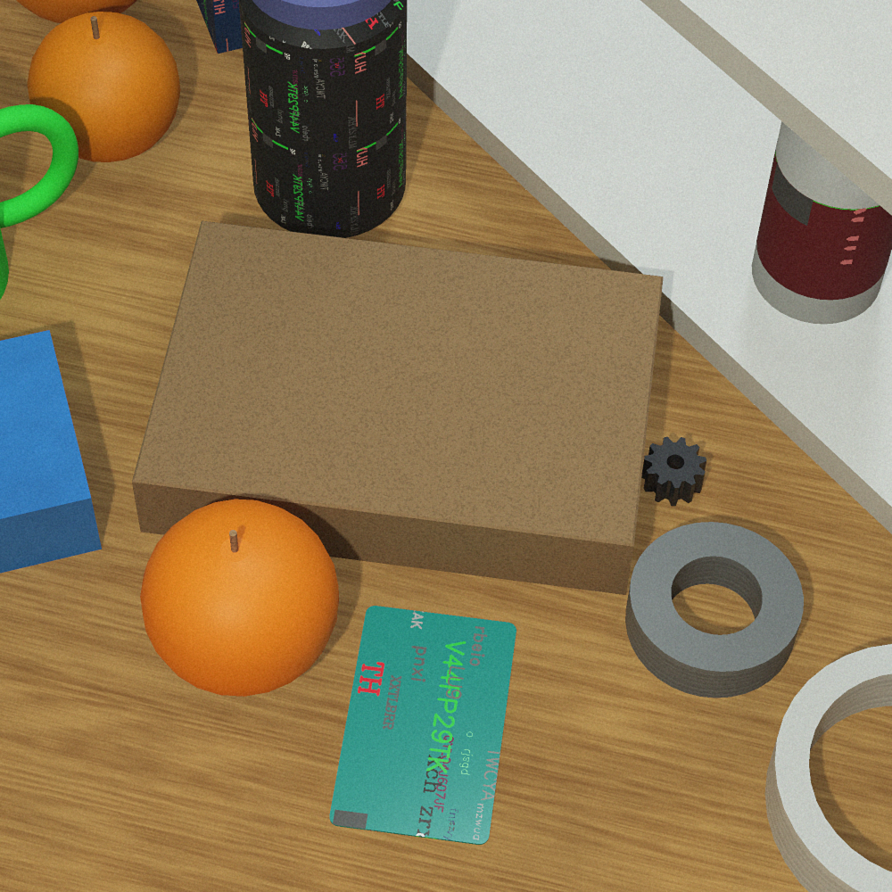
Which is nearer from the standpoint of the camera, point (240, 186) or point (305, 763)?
point (305, 763)

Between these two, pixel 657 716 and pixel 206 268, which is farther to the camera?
pixel 206 268

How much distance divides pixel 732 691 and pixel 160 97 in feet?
1.072

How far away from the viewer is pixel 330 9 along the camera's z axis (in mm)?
783

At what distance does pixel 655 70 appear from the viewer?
0.927 metres

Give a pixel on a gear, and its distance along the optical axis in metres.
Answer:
(673, 471), 0.815 metres

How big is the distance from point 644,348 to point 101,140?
9.19 inches

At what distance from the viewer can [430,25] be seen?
36.99 inches

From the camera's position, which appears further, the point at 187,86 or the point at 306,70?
the point at 187,86

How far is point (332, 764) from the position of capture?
75.9cm

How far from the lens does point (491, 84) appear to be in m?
0.921

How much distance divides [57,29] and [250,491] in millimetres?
225

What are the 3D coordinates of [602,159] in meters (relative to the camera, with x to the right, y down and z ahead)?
(0.063, -0.116, 0.899)

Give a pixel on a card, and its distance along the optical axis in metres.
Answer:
[425, 725], 0.767 metres

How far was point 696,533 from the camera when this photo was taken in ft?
2.598

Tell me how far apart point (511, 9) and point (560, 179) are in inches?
3.83

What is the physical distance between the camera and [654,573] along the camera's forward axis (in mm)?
782

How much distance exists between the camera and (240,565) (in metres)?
0.731

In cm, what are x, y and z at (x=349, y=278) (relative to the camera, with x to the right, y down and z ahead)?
(-3.6, -6.3, 83.5)
